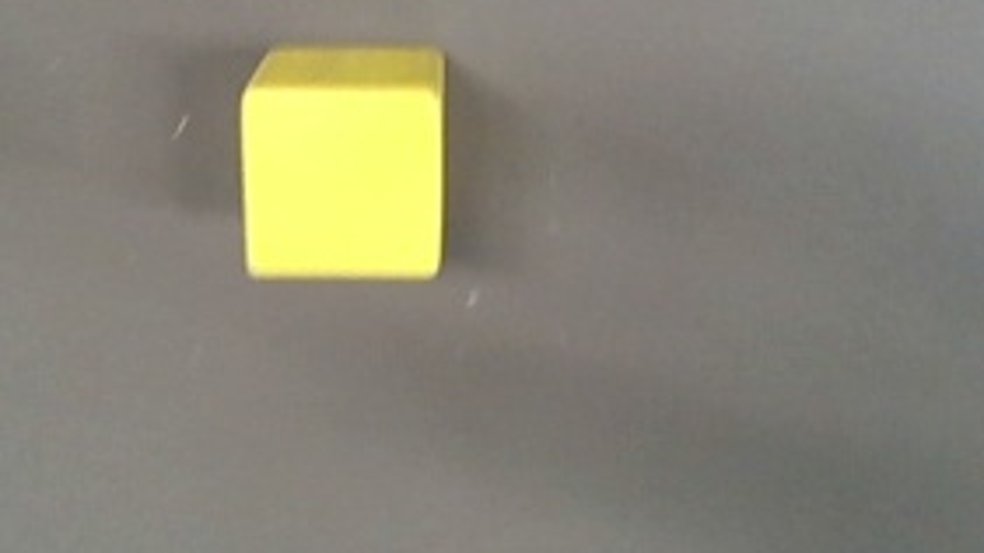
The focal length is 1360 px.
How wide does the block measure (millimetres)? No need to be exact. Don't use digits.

forty-nine millimetres

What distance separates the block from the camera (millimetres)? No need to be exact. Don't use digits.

three hundred thirty-two millimetres

